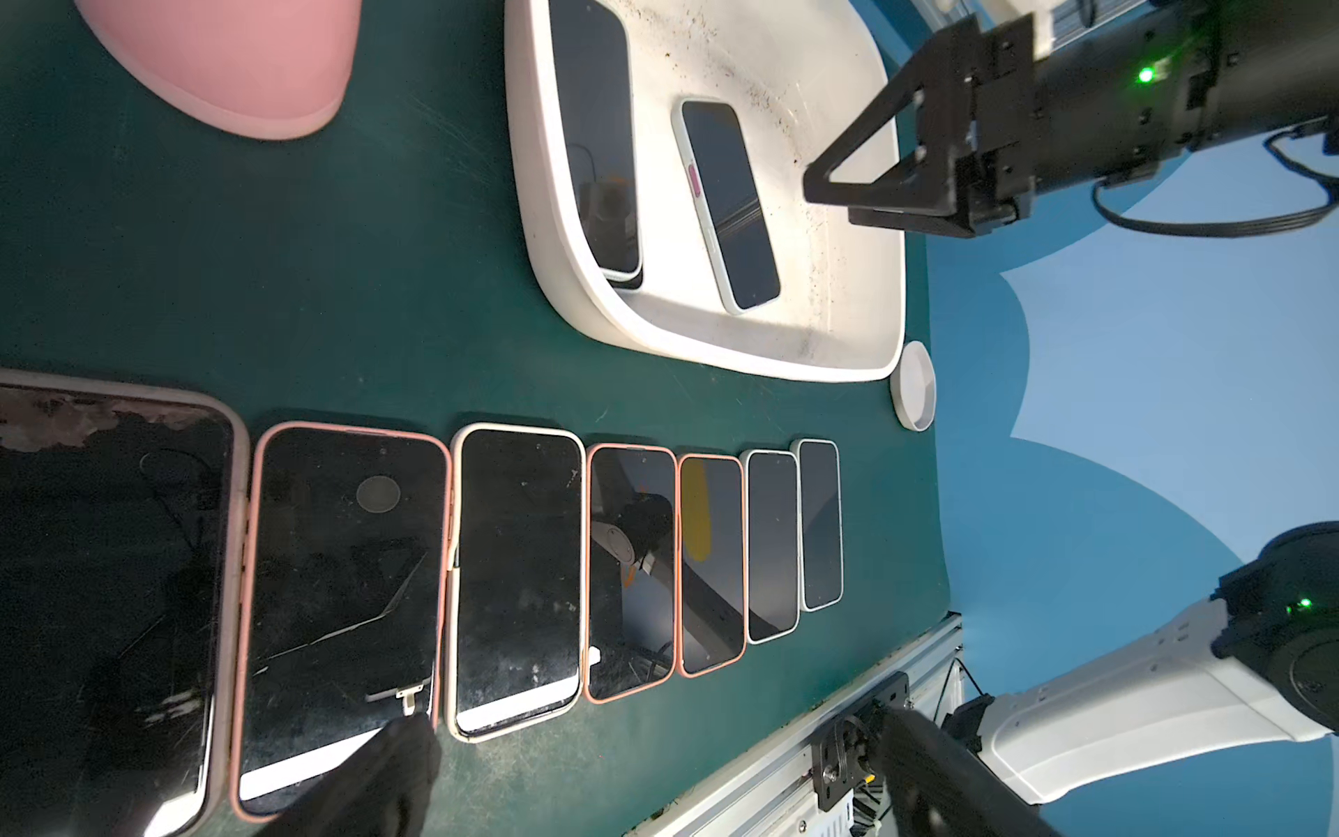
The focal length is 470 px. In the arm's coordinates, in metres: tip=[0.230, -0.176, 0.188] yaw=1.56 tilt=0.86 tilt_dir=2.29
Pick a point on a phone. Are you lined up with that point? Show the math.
Phone: at (518, 568)
Spot straight below the gripper: (427, 577)
Error right in the image ~ 0.046 m
Error up in the image ~ -0.002 m
Image right, in the arm's axes = (cos(yaw), sin(yaw)) = (cos(1.56), sin(1.56)) = (0.011, 1.000)
Image up, in the arm's axes = (-sin(yaw), cos(yaw)) = (-1.000, 0.011)
Move = error right * image right + error up * image up = 0.046 * (0.011, 1.000) + (-0.002) * (-1.000, 0.011) = (0.003, 0.046) m
Target = tip + move = (0.230, -0.176) + (0.003, 0.046) = (0.233, -0.130) m
Length of the move = sqrt(0.003**2 + 0.046**2) = 0.046 m
Lined up (within 0.02 m)? 0.046 >= 0.02, so no
